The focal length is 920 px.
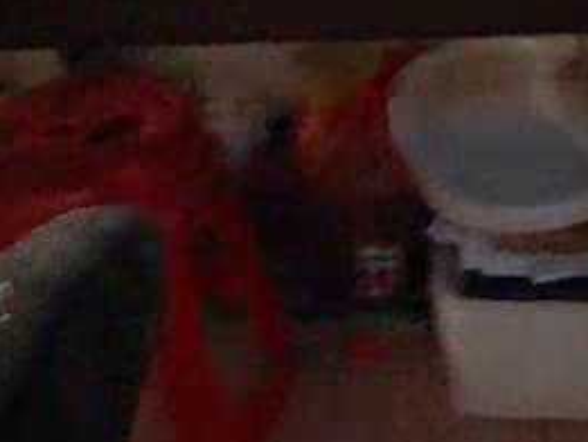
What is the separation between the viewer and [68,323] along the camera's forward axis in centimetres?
7.6

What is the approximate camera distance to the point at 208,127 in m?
0.91

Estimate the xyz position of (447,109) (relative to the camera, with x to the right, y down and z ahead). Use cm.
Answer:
(17.9, -13.0, 106.0)

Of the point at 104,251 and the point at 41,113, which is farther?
the point at 41,113

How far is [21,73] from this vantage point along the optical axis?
3.036ft

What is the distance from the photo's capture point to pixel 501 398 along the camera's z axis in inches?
40.17

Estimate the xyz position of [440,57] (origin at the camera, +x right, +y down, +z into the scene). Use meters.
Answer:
(0.183, -0.203, 1.129)

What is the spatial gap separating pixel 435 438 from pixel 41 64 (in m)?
0.58

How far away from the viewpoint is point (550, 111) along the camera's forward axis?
1038 mm

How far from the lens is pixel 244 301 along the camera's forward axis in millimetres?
1032

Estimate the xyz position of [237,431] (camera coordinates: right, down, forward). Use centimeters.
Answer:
(-5.8, 22.3, 98.4)

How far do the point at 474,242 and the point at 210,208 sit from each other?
27.3cm

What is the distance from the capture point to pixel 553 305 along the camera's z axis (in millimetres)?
920

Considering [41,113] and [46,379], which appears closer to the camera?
[46,379]

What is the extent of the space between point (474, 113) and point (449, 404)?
34.2 centimetres

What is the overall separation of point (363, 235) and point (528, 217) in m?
0.27

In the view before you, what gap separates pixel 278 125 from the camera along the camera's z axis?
112.2 cm

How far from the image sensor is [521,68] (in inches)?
44.17

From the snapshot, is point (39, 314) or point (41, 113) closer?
point (39, 314)

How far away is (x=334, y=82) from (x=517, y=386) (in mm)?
402

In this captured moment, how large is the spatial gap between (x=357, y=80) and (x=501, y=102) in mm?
177
